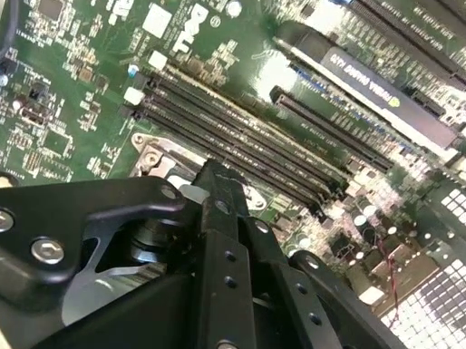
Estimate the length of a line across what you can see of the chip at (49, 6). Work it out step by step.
True size ≈ 1.2 cm
Endpoints: (40, 1), (61, 12)
Size in pixels = √((61 - 40)² + (12 - 1)²) = 24 px
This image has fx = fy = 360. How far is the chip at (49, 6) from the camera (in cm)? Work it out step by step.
Depth = focal length · true size / size in pixels = 360 · 1.2 / 24 = 18.0 cm
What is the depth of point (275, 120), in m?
0.222
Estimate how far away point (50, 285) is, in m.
0.066
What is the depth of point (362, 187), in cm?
24.4
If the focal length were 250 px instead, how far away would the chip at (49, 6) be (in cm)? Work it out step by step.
Depth = focal length · true size / size in pixels = 250 · 1.2 / 24 = 12.5 cm
